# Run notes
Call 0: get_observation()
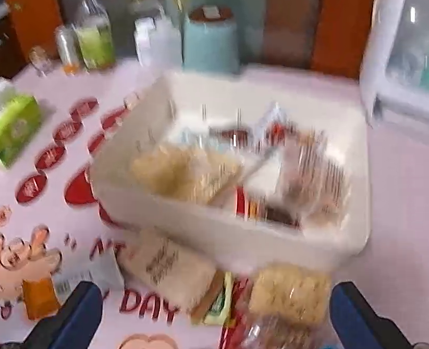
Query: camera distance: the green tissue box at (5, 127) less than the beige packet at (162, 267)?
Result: No
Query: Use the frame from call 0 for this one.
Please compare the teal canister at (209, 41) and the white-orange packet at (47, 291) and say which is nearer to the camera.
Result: The white-orange packet is nearer the lens.
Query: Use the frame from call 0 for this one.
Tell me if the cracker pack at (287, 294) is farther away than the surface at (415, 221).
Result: No
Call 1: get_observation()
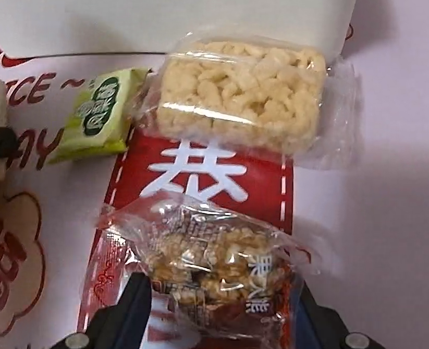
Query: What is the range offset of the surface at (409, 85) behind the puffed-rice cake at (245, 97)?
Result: That's about 0.025 m.
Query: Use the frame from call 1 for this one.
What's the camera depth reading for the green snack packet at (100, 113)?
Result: About 0.169 m.
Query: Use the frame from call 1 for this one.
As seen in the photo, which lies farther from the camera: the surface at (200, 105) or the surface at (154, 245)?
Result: My answer is the surface at (200, 105).
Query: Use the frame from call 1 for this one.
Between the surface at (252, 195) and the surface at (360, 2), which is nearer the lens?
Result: The surface at (252, 195) is closer to the camera.
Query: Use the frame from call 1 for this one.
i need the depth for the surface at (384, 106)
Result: It's about 0.164 m away.
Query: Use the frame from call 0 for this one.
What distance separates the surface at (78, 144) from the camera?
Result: Roughly 0.506 m.
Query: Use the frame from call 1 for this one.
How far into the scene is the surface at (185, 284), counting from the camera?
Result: Maybe 0.105 m.
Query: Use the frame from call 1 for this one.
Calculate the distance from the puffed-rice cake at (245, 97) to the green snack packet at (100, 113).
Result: I'd say 0.082 m.
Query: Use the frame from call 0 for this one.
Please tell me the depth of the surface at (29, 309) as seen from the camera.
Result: Maybe 0.298 m.
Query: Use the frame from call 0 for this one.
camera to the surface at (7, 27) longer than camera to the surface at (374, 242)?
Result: Yes
